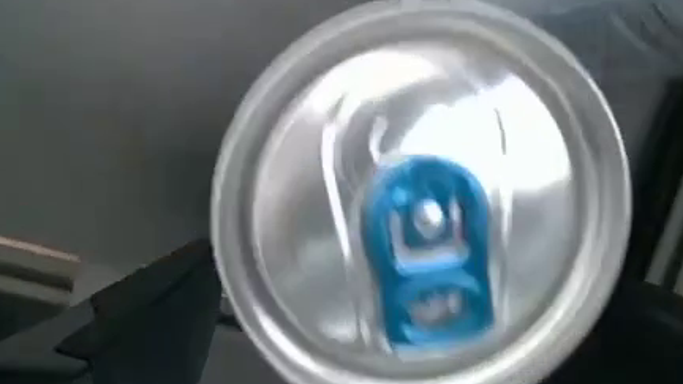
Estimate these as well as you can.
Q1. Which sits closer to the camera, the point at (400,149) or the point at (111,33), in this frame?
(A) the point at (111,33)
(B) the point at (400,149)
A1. B

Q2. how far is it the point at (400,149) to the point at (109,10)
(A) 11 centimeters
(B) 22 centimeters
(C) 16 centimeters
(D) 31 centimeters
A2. C

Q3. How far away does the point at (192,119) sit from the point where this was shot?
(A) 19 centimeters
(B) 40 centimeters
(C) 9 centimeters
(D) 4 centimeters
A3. A

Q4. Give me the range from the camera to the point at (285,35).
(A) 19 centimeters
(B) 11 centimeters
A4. A

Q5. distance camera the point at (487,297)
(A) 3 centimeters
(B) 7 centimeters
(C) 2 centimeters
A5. B

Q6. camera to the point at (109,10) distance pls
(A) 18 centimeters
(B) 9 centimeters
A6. A

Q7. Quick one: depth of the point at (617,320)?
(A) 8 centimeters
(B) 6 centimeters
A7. A

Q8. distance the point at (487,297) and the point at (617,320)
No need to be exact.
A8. 2 centimeters

